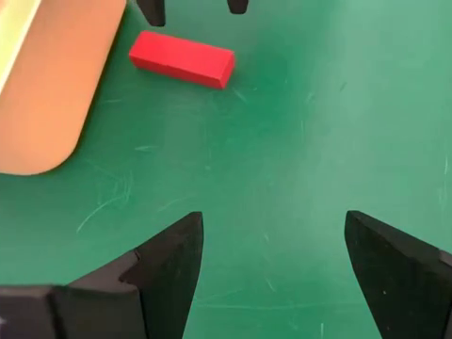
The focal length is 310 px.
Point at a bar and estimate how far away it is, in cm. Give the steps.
Location: (182, 57)
Edges: (132, 47), (232, 71)
Size in the image = √((232 - 132)² + (71 - 47)²) = 103 px
Actual size ≈ 7.9 cm
Distance from the camera = focal length · actual size / size in the image = 310 · 7.9 / 103 = 23.8 cm
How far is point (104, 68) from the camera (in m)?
0.24
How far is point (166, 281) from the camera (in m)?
0.07
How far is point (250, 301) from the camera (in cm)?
17.3
